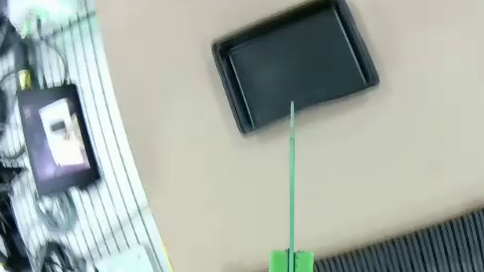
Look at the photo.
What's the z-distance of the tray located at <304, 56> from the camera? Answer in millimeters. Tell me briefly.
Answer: It's 467 millimetres away.
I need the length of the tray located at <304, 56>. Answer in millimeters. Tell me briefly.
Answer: Maybe 191 millimetres.
